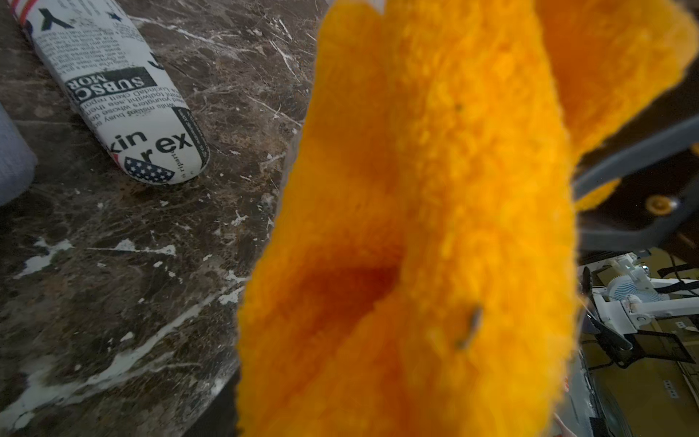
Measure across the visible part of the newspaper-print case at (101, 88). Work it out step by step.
True size ≈ 6.2 cm
Endpoints: (73, 107), (153, 54)
Apparent size = sqrt((153 - 73)^2 + (107 - 54)^2) = 96 px
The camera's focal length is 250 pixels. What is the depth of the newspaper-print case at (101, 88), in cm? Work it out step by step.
Distance = focal length * true size / apparent size = 250 * 6.2 / 96 = 16.1 cm
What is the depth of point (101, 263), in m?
0.146
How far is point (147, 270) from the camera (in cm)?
15.8
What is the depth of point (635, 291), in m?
0.905
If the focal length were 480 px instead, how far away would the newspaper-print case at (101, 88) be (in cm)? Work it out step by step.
Distance = focal length * true size / apparent size = 480 * 6.2 / 96 = 31.0 cm
